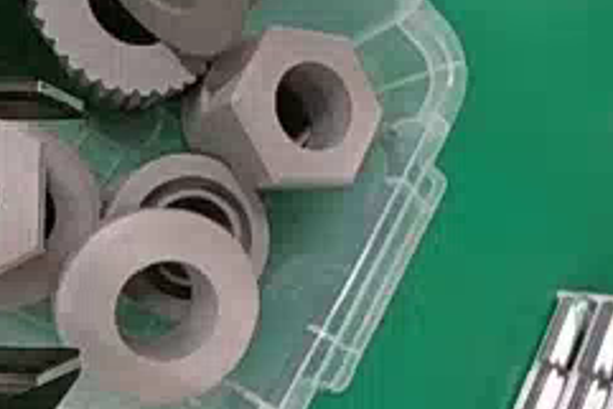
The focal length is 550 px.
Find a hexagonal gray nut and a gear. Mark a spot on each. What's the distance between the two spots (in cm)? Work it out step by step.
Hexagonal gray nut: at (270, 113), depth ≈ 29.7 cm
Gear: at (128, 69), depth ≈ 30.7 cm
Gap in the image plane ≈ 8.5 cm
Depth gap = 30.7 − 29.7 = 1.0 cm
Straight-line distance = √(gap in the image plane² + depth gap²) = √(8.5² + 1.0²) = 8.6 cm
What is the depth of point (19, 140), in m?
0.236
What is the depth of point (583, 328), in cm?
51.3
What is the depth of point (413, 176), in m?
0.301
